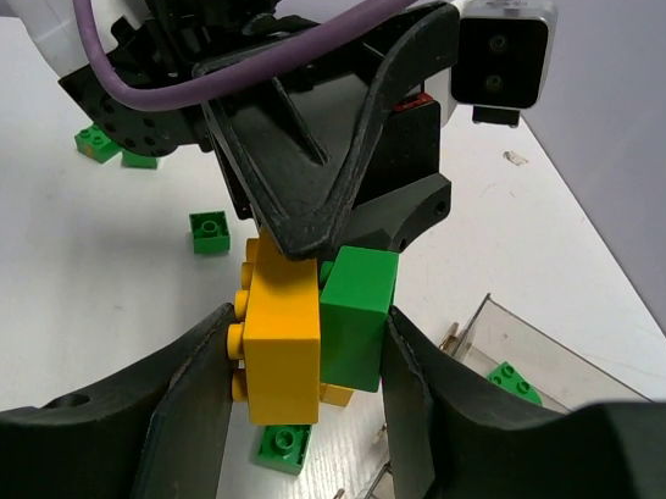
Sanity check: how long is the green brick near column 358, row 317 really, in mm?
About 42 millimetres.
Set the gripper width for the green brick near column 358, row 317: how wide is it, in mm?
roughly 17 millimetres
Estimate the camera's range to the green brick near column 358, row 317. Report lengths in mm.
I'd say 129 millimetres.
How far do you reckon the green brick near column 358, row 317 is from the yellow brick near column 282, row 342, in mm?
approx 23 millimetres
